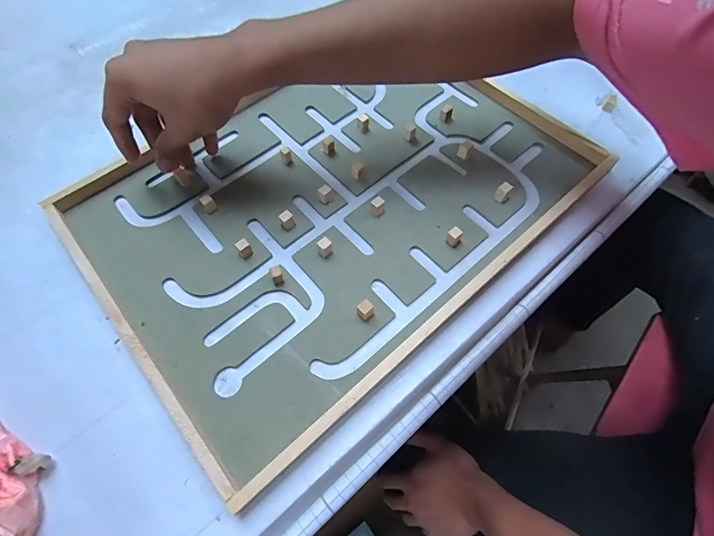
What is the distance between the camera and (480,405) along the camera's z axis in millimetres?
955

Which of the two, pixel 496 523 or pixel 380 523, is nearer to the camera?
pixel 496 523

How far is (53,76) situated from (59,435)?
0.390 m

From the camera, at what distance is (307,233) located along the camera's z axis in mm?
335

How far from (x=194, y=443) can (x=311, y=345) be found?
0.314 feet

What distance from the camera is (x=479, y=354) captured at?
0.294 meters

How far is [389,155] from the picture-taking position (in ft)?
1.213

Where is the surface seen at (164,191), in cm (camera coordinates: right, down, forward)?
(-17.3, -6.9, 35.8)

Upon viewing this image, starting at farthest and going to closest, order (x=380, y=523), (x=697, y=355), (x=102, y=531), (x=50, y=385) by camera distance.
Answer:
(x=380, y=523) → (x=697, y=355) → (x=50, y=385) → (x=102, y=531)

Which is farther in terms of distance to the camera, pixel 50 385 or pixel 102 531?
pixel 50 385

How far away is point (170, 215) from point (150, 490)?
211 millimetres

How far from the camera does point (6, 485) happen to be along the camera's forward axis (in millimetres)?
241

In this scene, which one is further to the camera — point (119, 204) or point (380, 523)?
point (380, 523)

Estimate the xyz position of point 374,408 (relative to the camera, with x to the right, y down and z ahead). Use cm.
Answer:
(1.2, 9.6, 27.1)

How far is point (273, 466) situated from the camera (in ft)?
0.806

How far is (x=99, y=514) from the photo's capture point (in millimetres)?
246

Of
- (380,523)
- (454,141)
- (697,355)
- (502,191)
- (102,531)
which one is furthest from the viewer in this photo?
(380,523)

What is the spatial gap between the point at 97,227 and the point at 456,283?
12.01 inches

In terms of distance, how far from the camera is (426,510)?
451mm

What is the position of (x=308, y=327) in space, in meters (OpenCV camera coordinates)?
(-0.036, 0.045, 0.296)

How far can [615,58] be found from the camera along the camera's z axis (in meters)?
0.246

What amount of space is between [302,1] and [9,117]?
1.143ft

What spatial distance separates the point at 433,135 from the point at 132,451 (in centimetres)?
35.3
